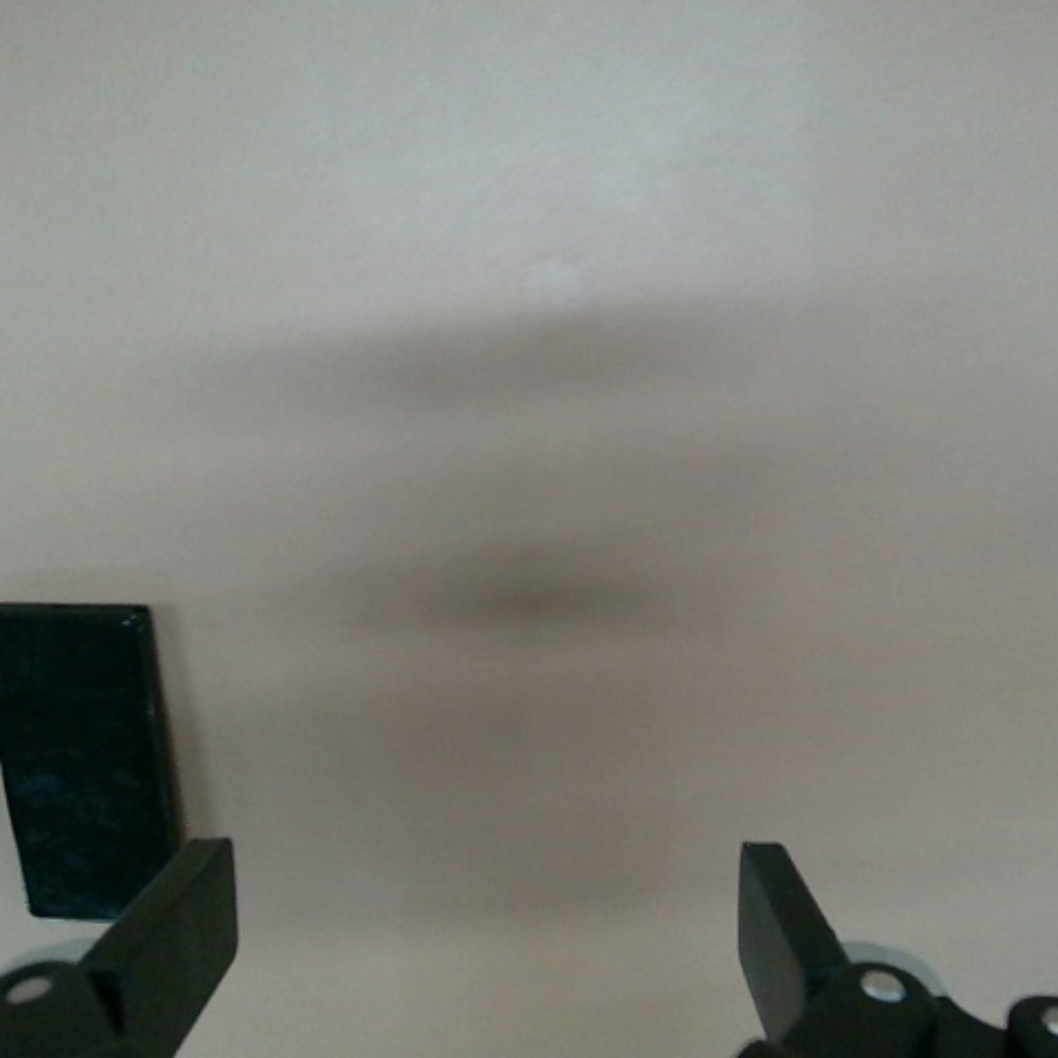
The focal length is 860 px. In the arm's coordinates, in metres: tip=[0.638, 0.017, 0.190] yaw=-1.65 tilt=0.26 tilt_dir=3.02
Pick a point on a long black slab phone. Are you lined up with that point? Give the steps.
Long black slab phone: at (73, 757)
Where the gripper would land: (520, 524)
Error right in the image ≈ -0.200 m
Error up in the image ≈ -0.100 m
Image right, in the arm's axes = (cos(yaw), sin(yaw)) = (cos(-1.65), sin(-1.65)) = (-0.079, -0.997)
Image up, in the arm's axes = (-sin(yaw), cos(yaw)) = (0.997, -0.079)
Move = error right × image right + error up × image up = -0.200 × (-0.079, -0.997) + (-0.100) × (0.997, -0.079) = (-0.084, 0.207) m
Target = tip + move = (0.638, 0.017) + (-0.084, 0.207) = (0.554, 0.224) m
Distance to move = √((-0.084)² + 0.207²) = 0.223 m
Lined up (within 0.02 m)? 0.223 ≥ 0.02, so no
